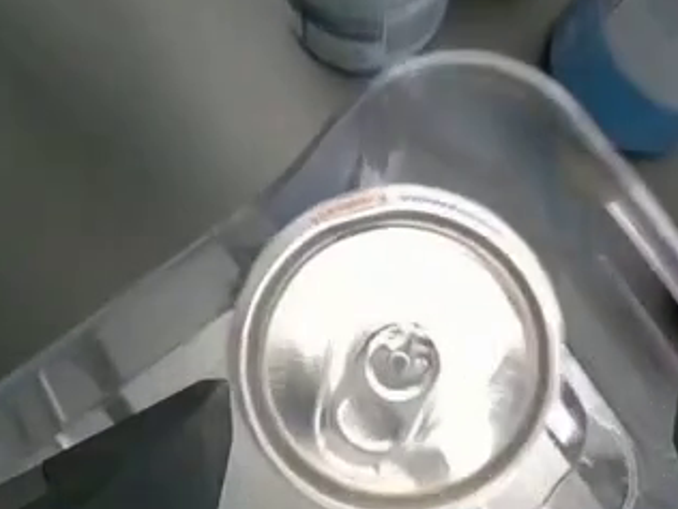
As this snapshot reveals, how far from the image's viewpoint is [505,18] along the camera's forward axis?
24.9 centimetres

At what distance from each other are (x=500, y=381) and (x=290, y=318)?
1.48 inches

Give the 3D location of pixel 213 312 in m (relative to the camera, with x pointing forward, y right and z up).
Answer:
(0.248, -0.044, -0.021)

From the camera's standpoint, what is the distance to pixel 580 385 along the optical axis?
0.787 ft

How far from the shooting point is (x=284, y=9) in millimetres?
253

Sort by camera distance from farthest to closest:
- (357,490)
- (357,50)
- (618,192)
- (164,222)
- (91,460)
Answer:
(164,222)
(357,50)
(618,192)
(357,490)
(91,460)

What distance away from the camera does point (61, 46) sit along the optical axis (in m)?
0.256

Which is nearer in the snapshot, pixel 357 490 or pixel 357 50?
pixel 357 490

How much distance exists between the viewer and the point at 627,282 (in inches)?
9.48

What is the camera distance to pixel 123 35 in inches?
10.07

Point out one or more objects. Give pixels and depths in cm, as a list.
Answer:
- blue-and-silver can [400, 370]: 11.7 cm

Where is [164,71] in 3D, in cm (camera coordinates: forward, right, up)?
(25.4, -6.1, 6.4)

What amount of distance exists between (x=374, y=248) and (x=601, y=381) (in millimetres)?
156

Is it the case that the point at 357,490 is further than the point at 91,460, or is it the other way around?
the point at 357,490

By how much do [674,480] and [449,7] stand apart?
18.8 cm

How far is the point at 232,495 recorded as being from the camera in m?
0.244

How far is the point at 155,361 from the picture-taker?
0.248 m

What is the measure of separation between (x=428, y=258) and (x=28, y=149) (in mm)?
188
